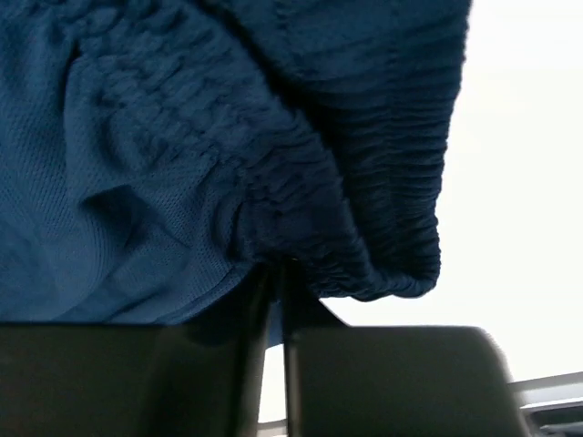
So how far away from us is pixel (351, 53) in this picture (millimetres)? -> 83 millimetres or so.
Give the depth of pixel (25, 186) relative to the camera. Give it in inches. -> 4.3 inches or so.
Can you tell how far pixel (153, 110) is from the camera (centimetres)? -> About 9.5 centimetres.
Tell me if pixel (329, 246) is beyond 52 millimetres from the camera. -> yep
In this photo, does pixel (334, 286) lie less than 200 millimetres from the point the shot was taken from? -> yep
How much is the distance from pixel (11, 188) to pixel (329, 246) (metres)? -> My estimate is 0.105 metres.
